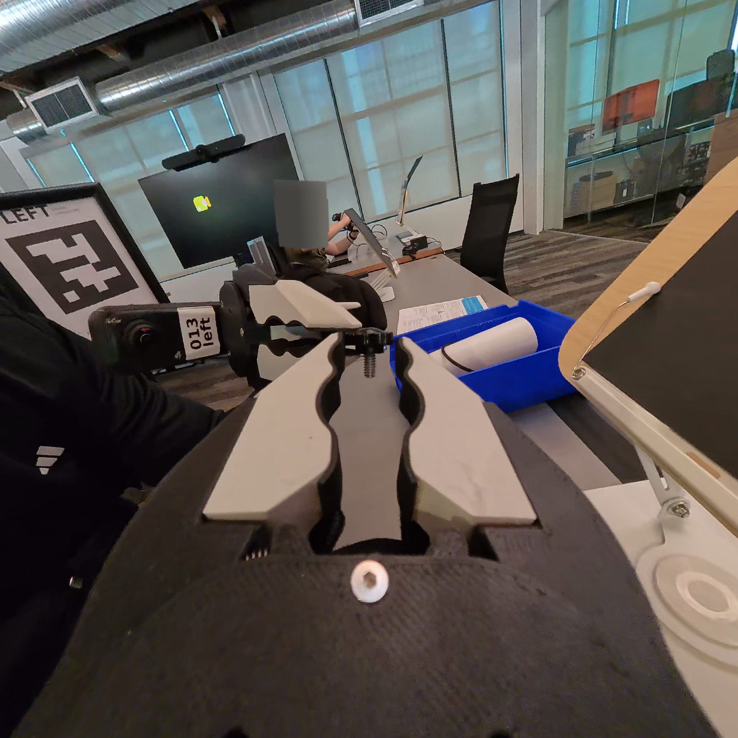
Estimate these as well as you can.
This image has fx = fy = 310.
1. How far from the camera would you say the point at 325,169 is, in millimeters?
4565 mm
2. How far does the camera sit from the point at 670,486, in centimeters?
28.8 cm
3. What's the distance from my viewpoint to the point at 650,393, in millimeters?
217 mm
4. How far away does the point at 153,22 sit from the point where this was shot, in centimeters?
294.2 cm
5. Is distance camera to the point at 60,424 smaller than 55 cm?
Yes
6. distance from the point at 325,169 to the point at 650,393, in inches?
209.6 in
